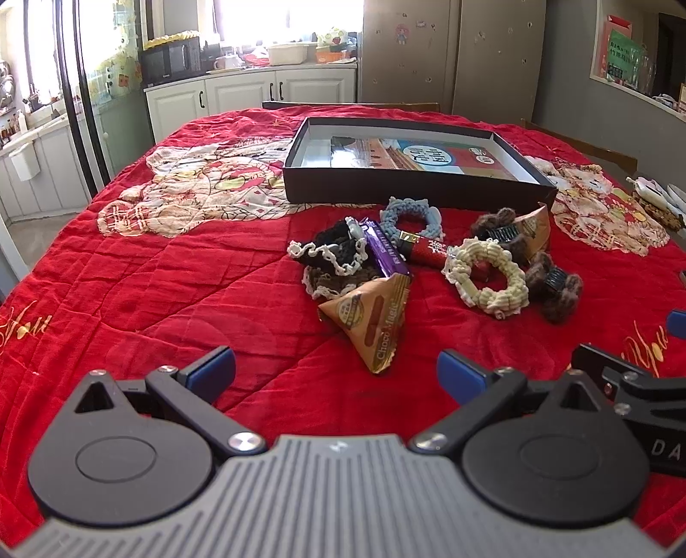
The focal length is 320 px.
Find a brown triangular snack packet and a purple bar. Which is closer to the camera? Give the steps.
Brown triangular snack packet: at (370, 314), depth ≈ 18.3 cm
Purple bar: at (389, 260), depth ≈ 22.7 cm
Comparison: 18.3 < 22.7
Answer: brown triangular snack packet
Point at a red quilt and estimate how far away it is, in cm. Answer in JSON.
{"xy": [129, 303], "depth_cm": 22.2}
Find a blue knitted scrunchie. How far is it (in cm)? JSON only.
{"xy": [418, 208], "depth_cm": 29.7}
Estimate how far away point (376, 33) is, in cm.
111.8
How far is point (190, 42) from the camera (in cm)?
136.8
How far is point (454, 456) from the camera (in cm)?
5.8
